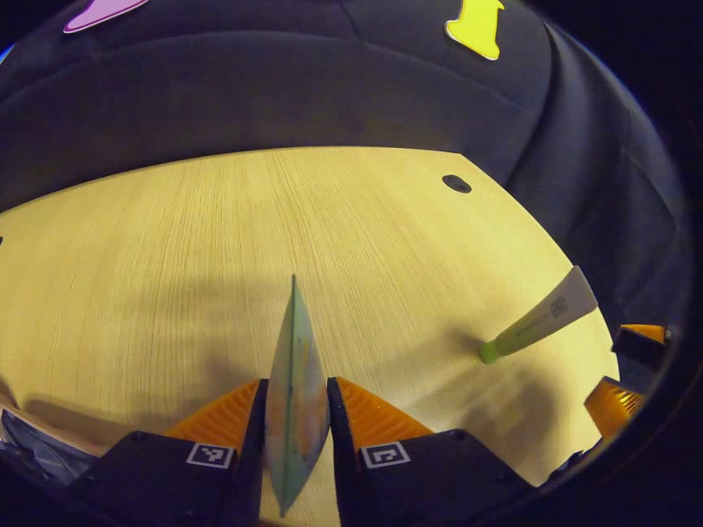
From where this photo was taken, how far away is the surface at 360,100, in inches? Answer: approx. 13.3 in
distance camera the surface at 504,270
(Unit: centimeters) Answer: approx. 31.0 cm
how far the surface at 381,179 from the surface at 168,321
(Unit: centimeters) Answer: approx. 34.5 cm
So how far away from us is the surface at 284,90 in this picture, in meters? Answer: approx. 0.285 m
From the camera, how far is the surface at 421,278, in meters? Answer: approx. 0.270 m
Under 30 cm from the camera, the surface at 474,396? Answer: yes
